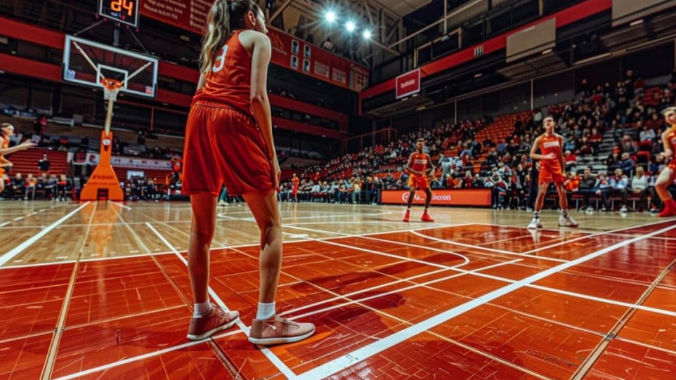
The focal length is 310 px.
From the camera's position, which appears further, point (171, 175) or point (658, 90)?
point (171, 175)

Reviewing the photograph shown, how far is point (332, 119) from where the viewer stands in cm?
3211

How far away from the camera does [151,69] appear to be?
1611 centimetres

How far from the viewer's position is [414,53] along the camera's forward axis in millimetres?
23950

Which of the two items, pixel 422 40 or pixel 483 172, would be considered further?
pixel 422 40

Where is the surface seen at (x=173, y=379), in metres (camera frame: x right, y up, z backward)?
(-0.52, -0.60, -0.99)

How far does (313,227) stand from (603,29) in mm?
17904

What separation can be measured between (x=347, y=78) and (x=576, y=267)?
83.2 feet

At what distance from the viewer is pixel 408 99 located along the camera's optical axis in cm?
2494

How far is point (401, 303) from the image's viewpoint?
5.50 feet

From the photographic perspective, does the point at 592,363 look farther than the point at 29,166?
No

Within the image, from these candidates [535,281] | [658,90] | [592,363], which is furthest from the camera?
[658,90]

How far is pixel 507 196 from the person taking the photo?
12.1 m

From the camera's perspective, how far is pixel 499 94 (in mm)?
22004

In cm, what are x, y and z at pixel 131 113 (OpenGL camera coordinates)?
(-1621, 600, -2448)

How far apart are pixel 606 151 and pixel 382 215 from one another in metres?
11.9

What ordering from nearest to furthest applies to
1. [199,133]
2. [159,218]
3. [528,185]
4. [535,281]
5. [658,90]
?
[199,133] < [535,281] < [159,218] < [528,185] < [658,90]

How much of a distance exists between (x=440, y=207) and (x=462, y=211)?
3.18 m

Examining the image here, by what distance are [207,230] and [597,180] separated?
13.5 m

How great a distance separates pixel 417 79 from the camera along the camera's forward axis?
1926cm

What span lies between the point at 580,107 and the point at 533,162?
813 centimetres

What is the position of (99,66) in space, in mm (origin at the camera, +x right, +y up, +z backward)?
(-11163, 5790, -14654)

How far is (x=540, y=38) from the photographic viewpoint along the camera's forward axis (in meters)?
15.8
